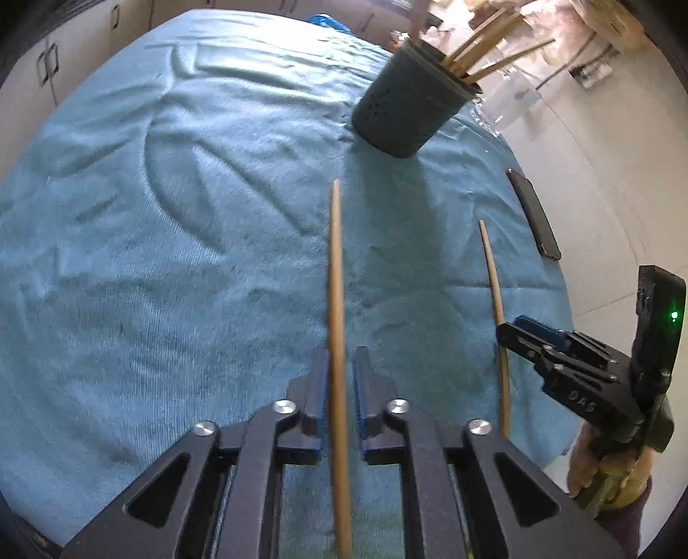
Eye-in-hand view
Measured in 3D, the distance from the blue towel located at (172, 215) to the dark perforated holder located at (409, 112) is 19 centimeters.
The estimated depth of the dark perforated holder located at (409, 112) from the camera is 17 centimeters.
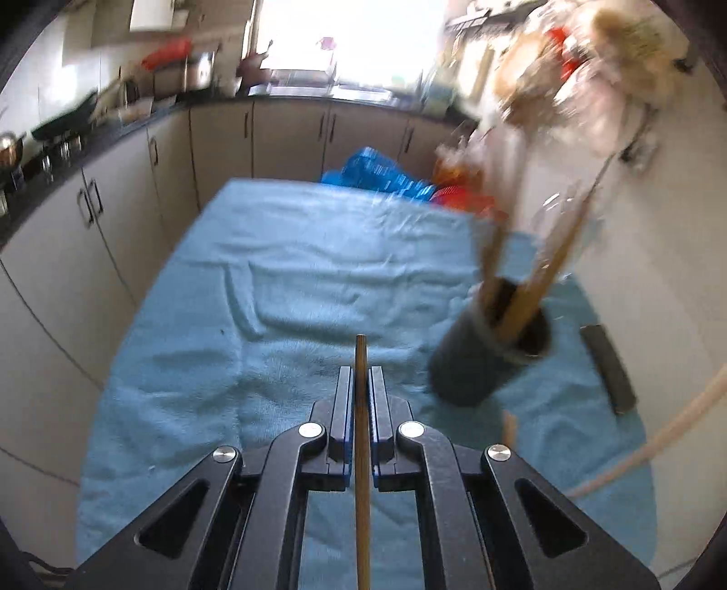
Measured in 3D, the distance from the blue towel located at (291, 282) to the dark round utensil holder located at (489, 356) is 22 centimeters.
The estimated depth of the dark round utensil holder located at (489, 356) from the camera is 19 centimeters.
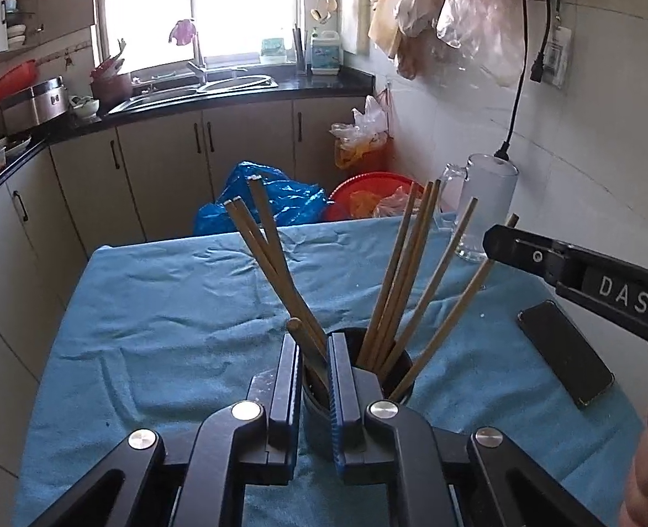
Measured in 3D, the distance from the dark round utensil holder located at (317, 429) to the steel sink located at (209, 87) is 153 centimeters.
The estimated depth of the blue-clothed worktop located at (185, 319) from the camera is 39 centimeters.
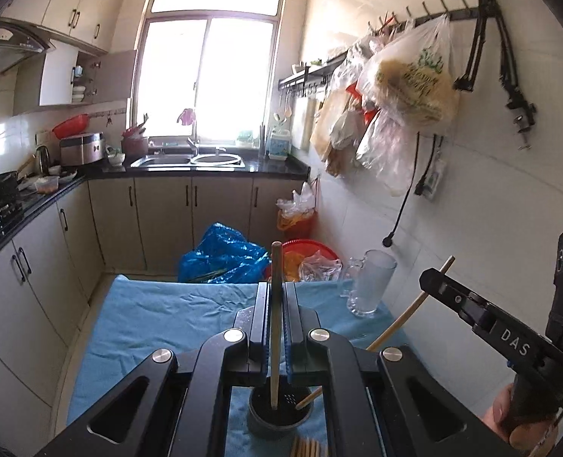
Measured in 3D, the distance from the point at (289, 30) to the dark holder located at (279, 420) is 220 centimeters.
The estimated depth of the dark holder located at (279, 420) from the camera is 22 centimeters.
